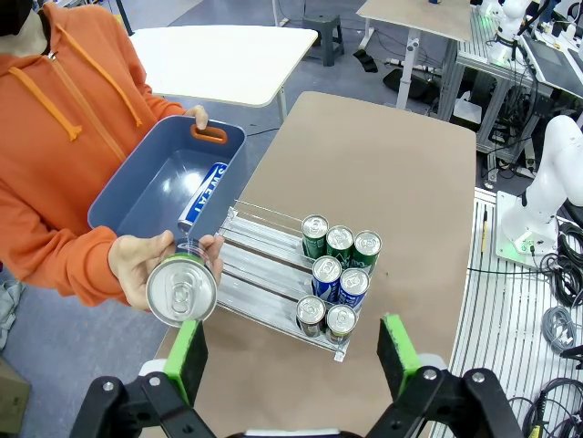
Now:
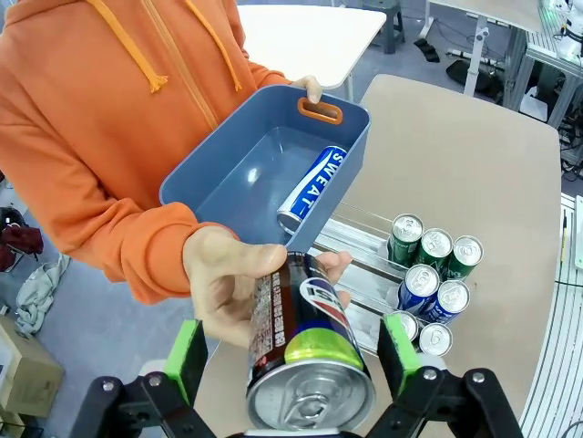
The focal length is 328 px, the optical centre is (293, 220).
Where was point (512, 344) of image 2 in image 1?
[426, 325]
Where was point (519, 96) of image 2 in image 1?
[451, 101]
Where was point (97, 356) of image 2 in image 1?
[60, 369]
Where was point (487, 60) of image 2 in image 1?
[425, 68]
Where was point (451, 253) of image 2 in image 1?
[352, 245]
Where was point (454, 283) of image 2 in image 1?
[355, 270]
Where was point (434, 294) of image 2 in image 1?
[337, 280]
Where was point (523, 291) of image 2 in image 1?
[434, 278]
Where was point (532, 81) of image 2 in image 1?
[465, 86]
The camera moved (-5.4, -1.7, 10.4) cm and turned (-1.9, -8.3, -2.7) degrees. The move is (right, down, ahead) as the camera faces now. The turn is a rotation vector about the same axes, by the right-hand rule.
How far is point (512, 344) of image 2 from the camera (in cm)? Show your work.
In image 1: (426, 325)
Lens distortion: too large to triangulate
Depth by eye ≈ 49.4 cm
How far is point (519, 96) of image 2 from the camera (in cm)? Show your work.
In image 1: (451, 101)
Lens distortion: too large to triangulate
Depth by eye ≈ 142.9 cm
